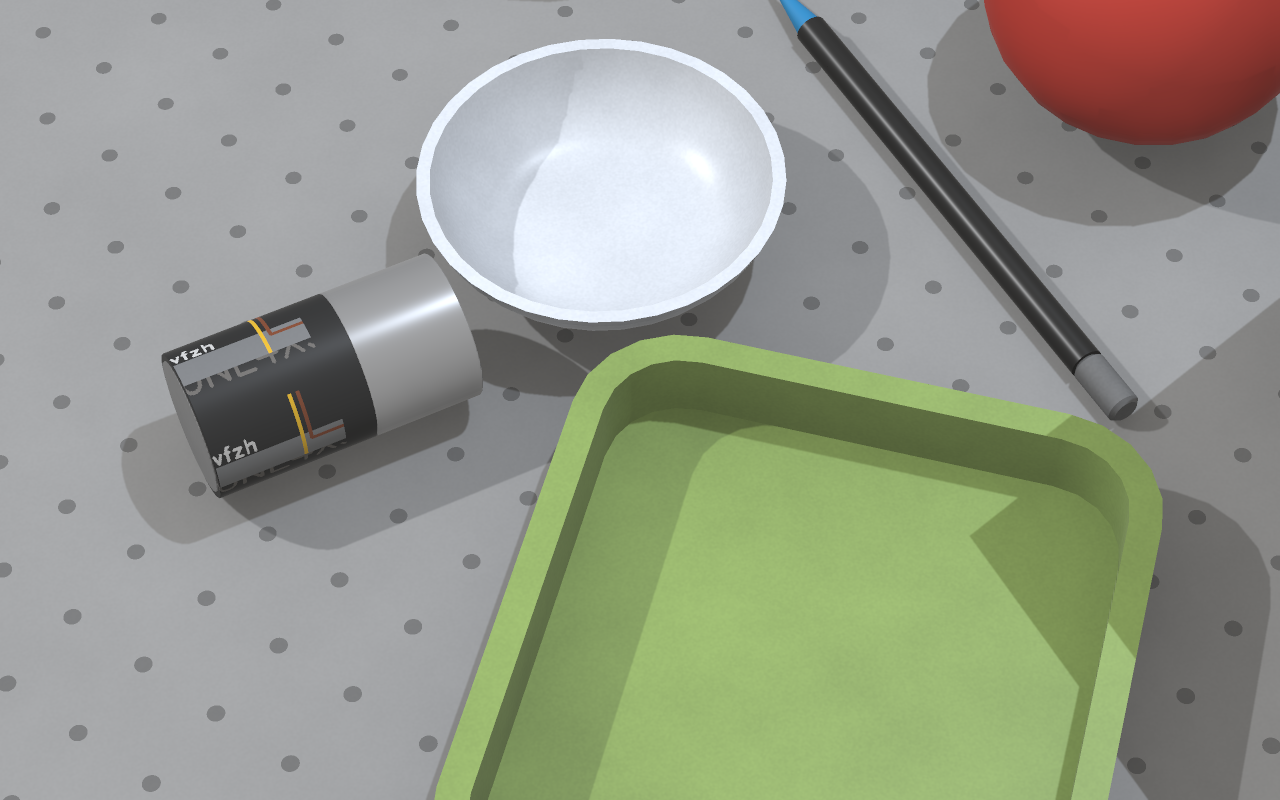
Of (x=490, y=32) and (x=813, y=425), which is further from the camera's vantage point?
(x=490, y=32)

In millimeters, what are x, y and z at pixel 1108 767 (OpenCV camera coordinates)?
(90, 71, 556)

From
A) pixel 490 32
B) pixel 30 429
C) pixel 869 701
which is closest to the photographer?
pixel 869 701

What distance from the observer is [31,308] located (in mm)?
650

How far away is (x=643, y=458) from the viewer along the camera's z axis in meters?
0.621

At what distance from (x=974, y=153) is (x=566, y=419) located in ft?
0.432

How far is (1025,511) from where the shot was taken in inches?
24.08

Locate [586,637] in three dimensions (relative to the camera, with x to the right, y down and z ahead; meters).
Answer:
(-0.011, 0.049, 0.595)

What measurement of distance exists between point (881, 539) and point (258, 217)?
0.166m

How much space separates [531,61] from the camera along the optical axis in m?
0.664

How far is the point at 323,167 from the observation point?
2.210ft

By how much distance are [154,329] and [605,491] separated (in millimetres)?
112

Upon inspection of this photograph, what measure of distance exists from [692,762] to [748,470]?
7.2cm

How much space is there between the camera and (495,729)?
1.854 feet

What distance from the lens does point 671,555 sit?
1.988 ft

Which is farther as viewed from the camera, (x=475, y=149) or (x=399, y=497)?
(x=475, y=149)

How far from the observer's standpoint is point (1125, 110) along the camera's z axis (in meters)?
0.639
